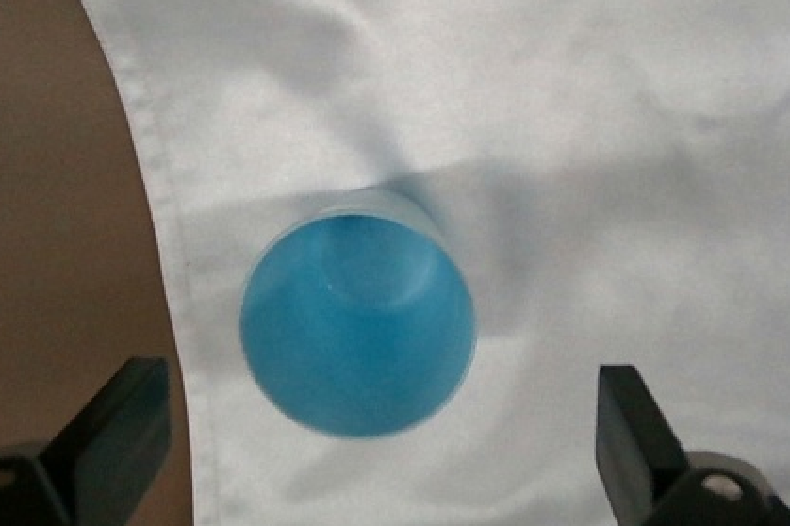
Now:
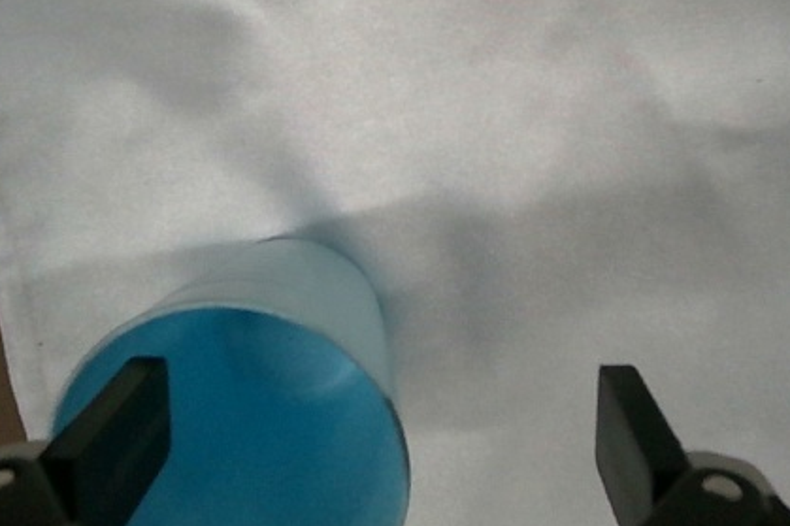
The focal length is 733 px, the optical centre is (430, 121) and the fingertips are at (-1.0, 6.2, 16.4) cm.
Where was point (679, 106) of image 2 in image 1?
[666, 98]
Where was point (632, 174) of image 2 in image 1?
[630, 147]
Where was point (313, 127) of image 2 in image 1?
[397, 106]
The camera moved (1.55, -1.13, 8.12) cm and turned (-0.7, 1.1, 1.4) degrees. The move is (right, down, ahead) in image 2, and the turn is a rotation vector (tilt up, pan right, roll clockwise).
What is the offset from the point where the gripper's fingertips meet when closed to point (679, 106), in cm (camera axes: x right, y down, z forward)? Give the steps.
Same point in image 1: (666, 98)
Lens distortion: small
Without the rotation = (666, 98) rotated by (0.7, -1.1, -1.4) degrees = (650, 84)
Parallax in x = 650 - 679 = -29 px
Pixels from centre = 650 - 430 = 220 px
Depth = (focal length * move right - pixels from centre * move ahead) / parallax = (733 * 1.55 - 220 * 8.12) / (-29) = (1136.15 - 1786.4) / (-29) = -650.25 / (-29) = 22.4 cm
Right of the camera = (x - centre x) * depth / focal length = (679 - 430) * 22.4 / 733 = 7.6 cm
Down from the camera = (y - centre y) * depth / focal length = (106 - 121) * 22.4 / 733 = -0.5 cm
Offset = (right, down, depth) - fingertips = (7.6, -0.5, 22.4) - (-1.0, 6.2, 16.4) = (8.6, -6.7, 6.0) cm
Between the fingers? no
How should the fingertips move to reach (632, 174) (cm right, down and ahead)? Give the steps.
Same point in image 1: (630, 147)
Lens distortion: small
Without the rotation = (630, 147) rotated by (0.7, -1.1, -1.4) degrees = (615, 133)
Parallax in y = 133 - 174 = -41 px
Pixels from centre = 133 - 121 = 12 px
Depth = (focal length * move down - pixels from centre * move ahead) / parallax = (733 * (-1.13) - 12 * 8.12) / (-41) = (-828.29 - 97.44) / (-41) = -925.73 / (-41) = 22.6 cm
Right of the camera = (x - centre x) * depth / focal length = (632 - 430) * 22.6 / 733 = 6.2 cm
Down from the camera = (y - centre y) * depth / focal length = (174 - 121) * 22.6 / 733 = 1.6 cm
Offset = (right, down, depth) - fingertips = (6.2, 1.6, 22.6) - (-1.0, 6.2, 16.4) = (7.2, -4.6, 6.2) cm
Between the fingers? no
